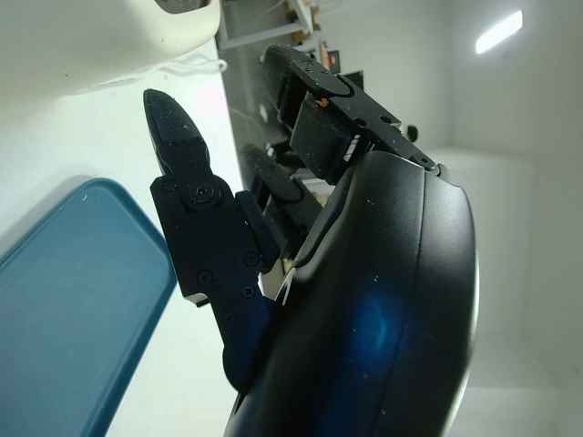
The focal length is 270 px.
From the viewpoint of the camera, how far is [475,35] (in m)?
3.077

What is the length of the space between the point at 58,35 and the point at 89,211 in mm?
169

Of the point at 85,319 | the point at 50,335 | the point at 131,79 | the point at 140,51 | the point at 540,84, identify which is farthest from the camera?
the point at 540,84

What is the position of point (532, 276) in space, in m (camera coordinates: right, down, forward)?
(3.025, 0.753, 3.243)

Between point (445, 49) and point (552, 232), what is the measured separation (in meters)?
2.422

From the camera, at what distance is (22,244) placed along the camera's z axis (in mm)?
191

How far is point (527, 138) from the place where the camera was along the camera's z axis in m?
2.876

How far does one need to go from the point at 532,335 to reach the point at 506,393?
0.816 meters

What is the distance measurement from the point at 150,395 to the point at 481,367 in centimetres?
460.9

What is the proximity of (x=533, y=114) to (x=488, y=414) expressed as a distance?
3652 mm

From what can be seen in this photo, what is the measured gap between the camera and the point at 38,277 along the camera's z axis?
0.662 feet

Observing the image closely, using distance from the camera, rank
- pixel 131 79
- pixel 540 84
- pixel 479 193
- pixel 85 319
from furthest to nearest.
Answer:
pixel 479 193 → pixel 540 84 → pixel 131 79 → pixel 85 319

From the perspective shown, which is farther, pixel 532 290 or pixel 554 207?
pixel 532 290

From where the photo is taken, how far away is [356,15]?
343.1 centimetres

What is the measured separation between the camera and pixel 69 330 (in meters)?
0.221

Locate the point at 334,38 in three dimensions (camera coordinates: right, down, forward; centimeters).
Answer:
(69.9, -229.9, 357.8)

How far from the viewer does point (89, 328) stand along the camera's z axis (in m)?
0.239

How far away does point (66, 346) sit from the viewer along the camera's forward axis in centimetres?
21.8

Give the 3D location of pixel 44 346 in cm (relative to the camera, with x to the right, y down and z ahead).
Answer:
(-17.8, 10.0, 20.1)

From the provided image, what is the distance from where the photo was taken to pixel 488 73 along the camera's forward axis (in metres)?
3.067

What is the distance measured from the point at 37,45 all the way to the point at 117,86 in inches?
7.49

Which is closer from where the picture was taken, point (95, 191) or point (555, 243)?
point (95, 191)

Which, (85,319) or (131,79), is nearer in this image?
(85,319)
